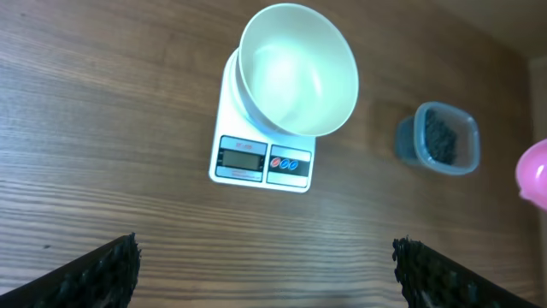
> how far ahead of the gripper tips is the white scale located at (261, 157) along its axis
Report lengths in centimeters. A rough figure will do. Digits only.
27
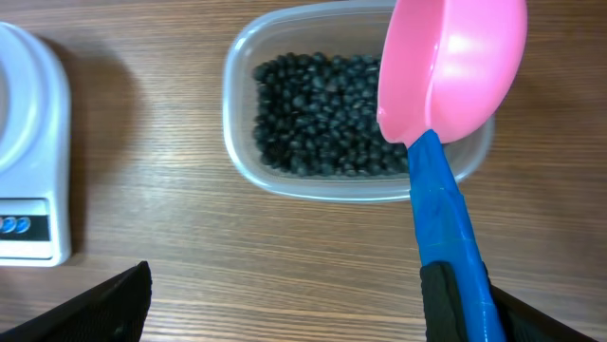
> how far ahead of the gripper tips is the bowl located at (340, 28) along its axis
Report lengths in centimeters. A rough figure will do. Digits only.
15
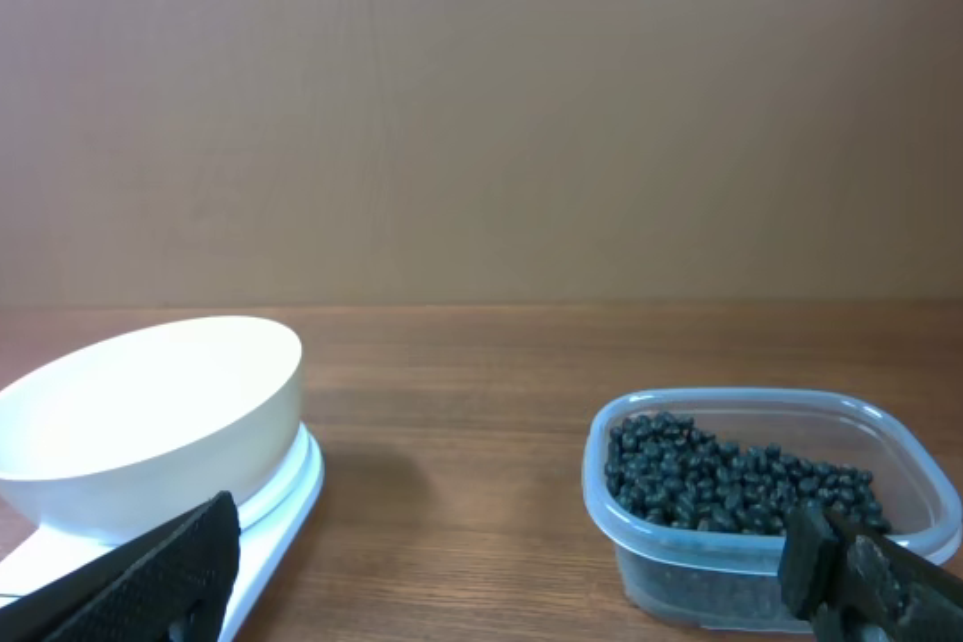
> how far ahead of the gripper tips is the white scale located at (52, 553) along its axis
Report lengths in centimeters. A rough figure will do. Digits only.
16
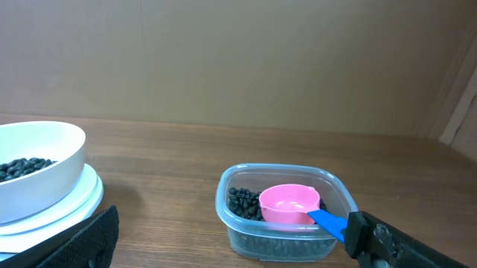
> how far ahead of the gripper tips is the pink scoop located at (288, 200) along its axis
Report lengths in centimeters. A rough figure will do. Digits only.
18
